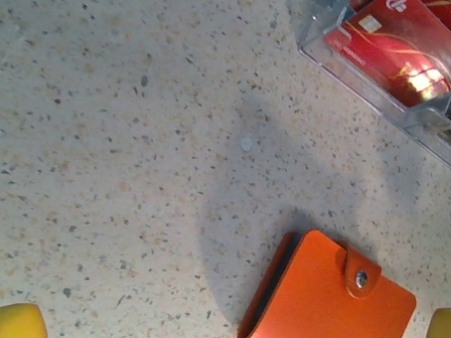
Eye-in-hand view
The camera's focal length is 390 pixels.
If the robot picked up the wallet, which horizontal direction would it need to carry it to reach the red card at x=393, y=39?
Right.
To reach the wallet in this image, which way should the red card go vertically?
Down.
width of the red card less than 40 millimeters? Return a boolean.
False
